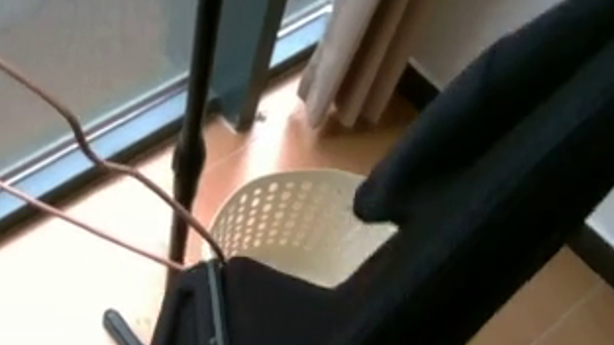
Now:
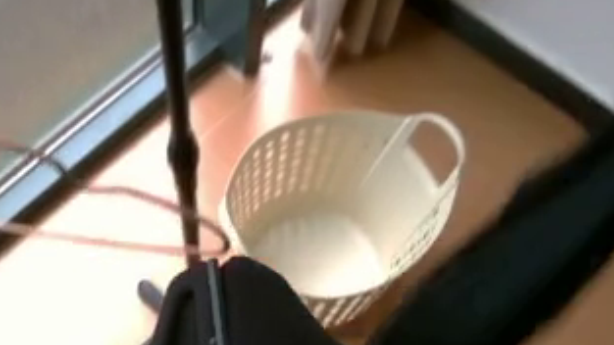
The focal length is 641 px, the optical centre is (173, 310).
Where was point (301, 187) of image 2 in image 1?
[280, 240]
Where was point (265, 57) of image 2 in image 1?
[260, 116]
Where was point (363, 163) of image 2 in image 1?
[344, 227]
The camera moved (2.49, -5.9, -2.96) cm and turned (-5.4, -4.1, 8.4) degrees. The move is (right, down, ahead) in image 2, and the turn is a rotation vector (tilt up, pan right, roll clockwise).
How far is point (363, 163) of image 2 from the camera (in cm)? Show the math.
Same point in image 1: (344, 227)
Lens distortion: small
With the camera's turn undone = (344, 227) rotated by (5.4, 4.1, -8.4) degrees = (379, 134)
Shift in y = 134 - 163 = -29 px
Pixels from centre = 134 - 310 = -176 px
Depth = (focal length · move down - pixels from centre · move ahead) / shift = (641 · (-5.9) - (-176) · (-2.96)) / (-29) = (-3781.9 - 520.96) / (-29) = -4302.86 / (-29) = 148.4 cm
